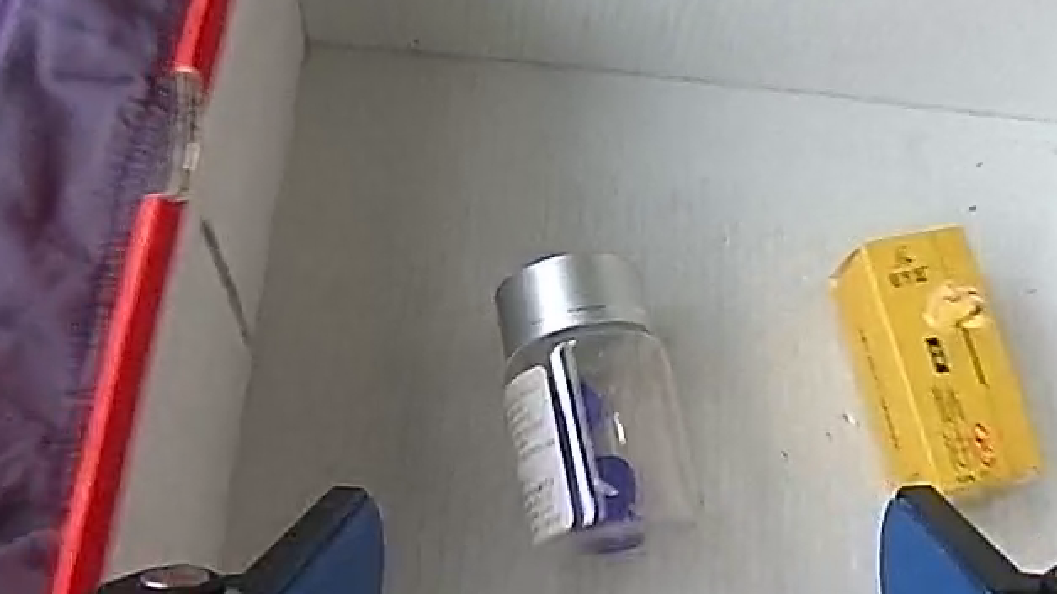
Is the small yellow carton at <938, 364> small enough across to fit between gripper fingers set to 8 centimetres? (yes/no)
Yes.
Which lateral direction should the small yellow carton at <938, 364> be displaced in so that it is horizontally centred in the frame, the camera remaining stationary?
left
